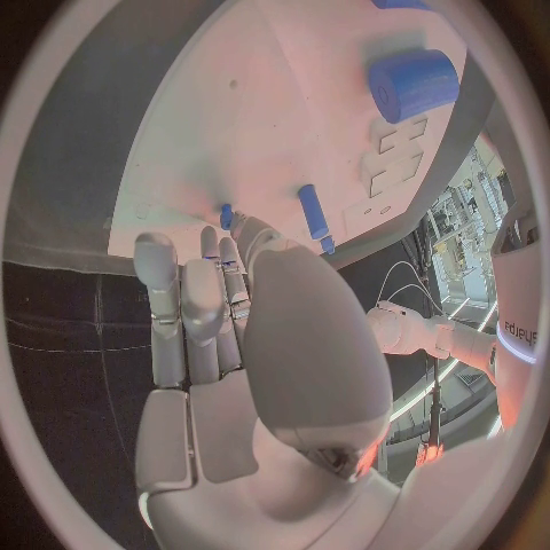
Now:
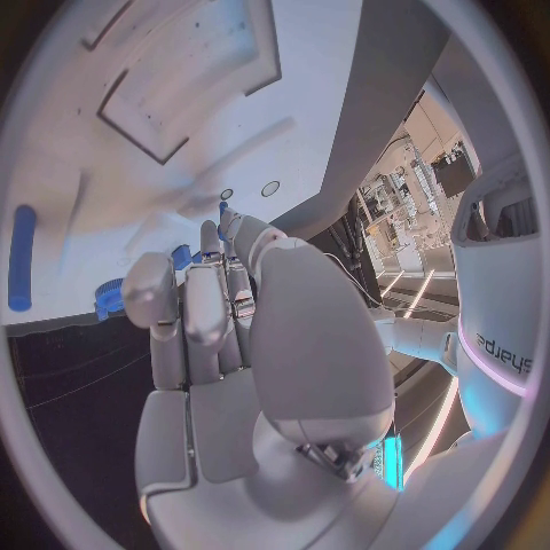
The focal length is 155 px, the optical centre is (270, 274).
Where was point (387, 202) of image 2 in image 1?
[456, 217]
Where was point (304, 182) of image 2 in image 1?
[398, 206]
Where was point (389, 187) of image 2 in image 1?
[457, 201]
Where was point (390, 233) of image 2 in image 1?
[457, 252]
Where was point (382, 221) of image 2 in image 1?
[450, 238]
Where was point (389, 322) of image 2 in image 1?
[448, 328]
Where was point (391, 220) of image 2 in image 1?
[459, 238]
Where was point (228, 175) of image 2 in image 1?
[372, 201]
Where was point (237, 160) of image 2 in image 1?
[379, 195]
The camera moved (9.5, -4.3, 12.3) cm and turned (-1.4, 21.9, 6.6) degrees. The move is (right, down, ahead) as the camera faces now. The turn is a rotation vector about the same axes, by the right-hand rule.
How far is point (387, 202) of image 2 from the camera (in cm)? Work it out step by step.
Same point in image 1: (456, 217)
Lens distortion: too large to triangulate
Estimated depth ≈ 259.0 cm
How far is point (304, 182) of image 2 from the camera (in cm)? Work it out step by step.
Same point in image 1: (398, 206)
Lens distortion: too large to triangulate
Estimated depth ≈ 19.4 cm
